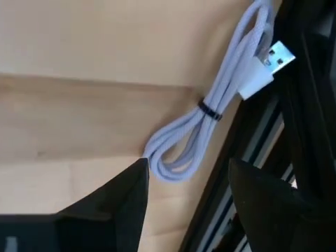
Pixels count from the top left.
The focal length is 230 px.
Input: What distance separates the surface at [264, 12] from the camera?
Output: 102 millimetres.
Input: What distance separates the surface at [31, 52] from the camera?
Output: 87 millimetres.
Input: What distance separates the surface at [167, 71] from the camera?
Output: 112 millimetres.
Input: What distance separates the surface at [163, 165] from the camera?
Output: 134 millimetres.
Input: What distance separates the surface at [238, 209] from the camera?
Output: 94 millimetres.
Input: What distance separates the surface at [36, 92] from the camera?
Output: 96 millimetres.
